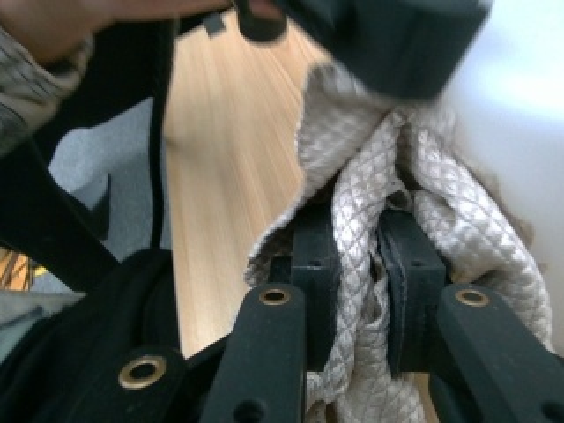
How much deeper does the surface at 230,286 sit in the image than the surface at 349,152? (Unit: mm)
125

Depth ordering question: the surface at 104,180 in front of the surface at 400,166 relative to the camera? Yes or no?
No.

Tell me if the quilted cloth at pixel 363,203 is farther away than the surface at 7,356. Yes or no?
No.

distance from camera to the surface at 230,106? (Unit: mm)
320

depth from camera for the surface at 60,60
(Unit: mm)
246

